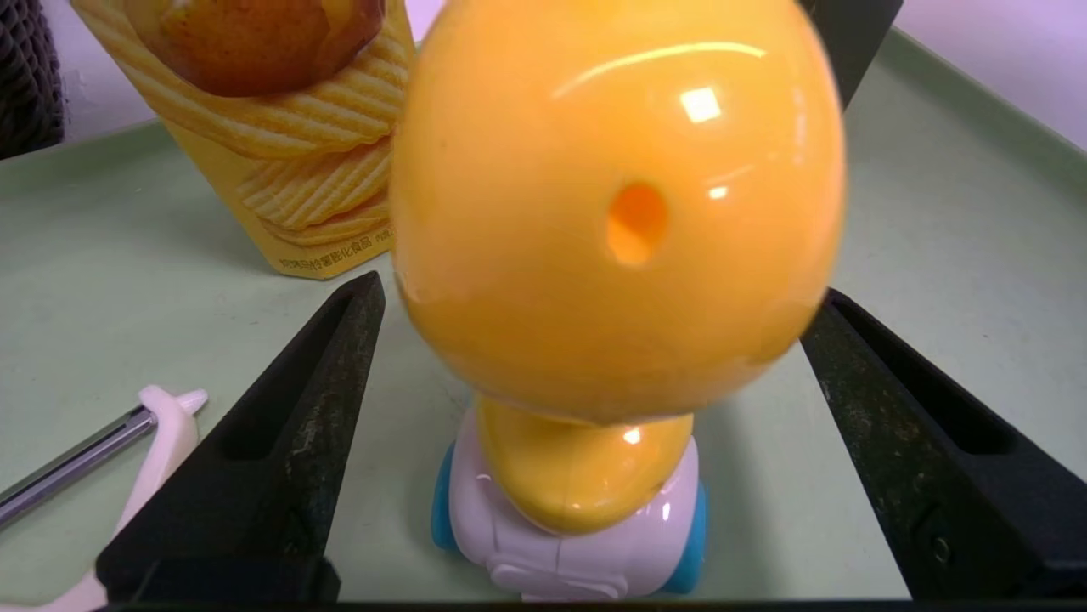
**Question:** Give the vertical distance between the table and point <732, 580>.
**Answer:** 0.0 centimeters

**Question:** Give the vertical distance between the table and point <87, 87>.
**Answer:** 0.0 centimeters

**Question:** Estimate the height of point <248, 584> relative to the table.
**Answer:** 7.5 centimeters

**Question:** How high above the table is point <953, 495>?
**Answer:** 6.3 centimeters

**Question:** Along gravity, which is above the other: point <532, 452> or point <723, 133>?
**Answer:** point <723, 133>

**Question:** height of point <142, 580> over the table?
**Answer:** 7.4 centimeters

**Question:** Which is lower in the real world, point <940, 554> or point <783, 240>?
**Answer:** point <940, 554>

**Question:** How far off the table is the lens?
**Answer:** 13.9 centimeters

